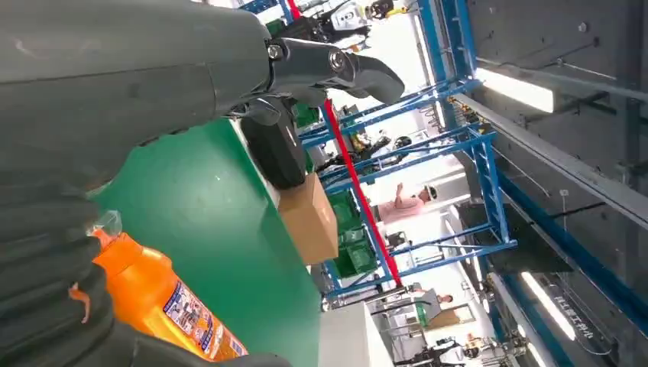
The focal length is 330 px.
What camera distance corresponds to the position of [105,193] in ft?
1.234

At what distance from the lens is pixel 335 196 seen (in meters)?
2.788
